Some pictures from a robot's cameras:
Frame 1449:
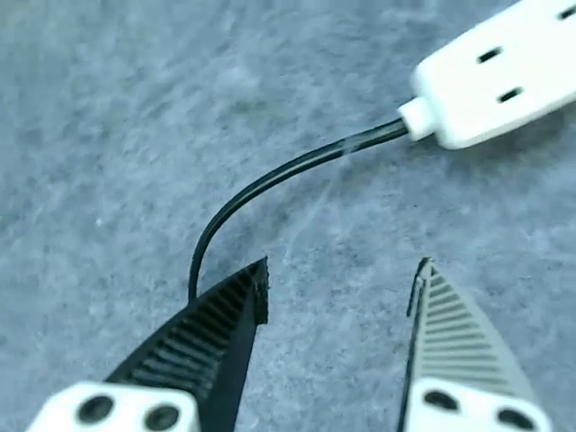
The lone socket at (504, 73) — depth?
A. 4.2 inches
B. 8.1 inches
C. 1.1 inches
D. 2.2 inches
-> A
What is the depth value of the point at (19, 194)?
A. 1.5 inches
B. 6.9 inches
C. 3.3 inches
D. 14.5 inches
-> B
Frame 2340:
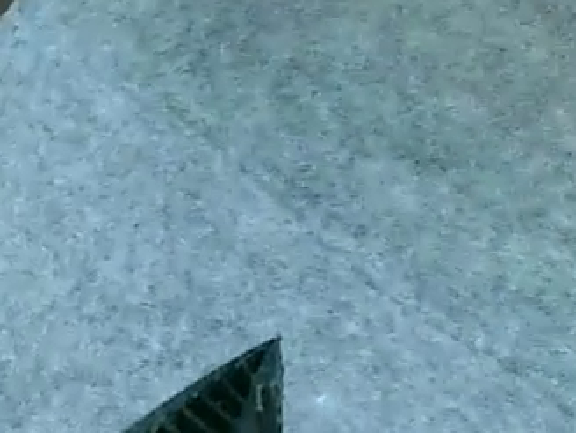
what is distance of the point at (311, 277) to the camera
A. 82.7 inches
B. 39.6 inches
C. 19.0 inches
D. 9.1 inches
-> D
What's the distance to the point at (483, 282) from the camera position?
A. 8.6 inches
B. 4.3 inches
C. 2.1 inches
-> A
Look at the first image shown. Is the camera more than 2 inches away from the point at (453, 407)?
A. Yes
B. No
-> A
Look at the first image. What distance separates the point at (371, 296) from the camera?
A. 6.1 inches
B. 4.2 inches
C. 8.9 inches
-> A
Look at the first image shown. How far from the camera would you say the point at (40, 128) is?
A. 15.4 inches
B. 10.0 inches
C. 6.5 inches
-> C
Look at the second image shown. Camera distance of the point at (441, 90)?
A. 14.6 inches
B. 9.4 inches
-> B
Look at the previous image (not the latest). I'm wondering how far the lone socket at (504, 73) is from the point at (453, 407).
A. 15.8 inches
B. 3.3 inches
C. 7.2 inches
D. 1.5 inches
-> B
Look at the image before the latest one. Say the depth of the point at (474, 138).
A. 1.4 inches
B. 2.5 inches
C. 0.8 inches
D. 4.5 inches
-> D
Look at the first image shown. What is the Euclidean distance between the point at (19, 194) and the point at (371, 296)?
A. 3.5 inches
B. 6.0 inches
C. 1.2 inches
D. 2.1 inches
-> B
